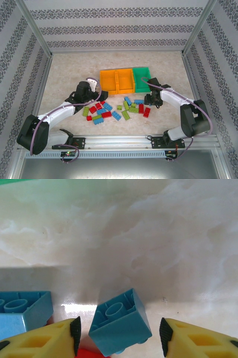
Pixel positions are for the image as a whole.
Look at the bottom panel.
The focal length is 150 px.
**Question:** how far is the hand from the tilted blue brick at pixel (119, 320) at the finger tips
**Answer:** 1.3 cm

